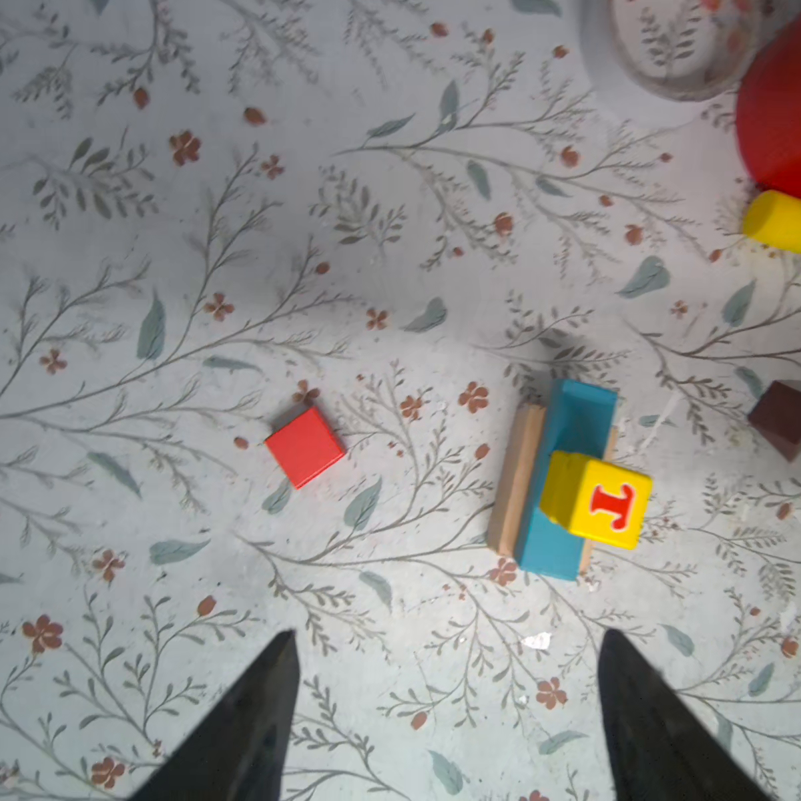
If the yellow printed tube slid sideways at a constant speed, which way, left or right, would get it out of the photo later?
(A) left
(B) right
A
If the arm on the image's right takes whichever of the two is further right, which does it take, the yellow printed tube or the red cube at (306, 448)?
(A) the red cube
(B) the yellow printed tube
B
If y increases upward from the bottom of the image, is the y of the red cube at (306, 448) minus the y of the yellow printed tube negative or positive?
(A) positive
(B) negative
B
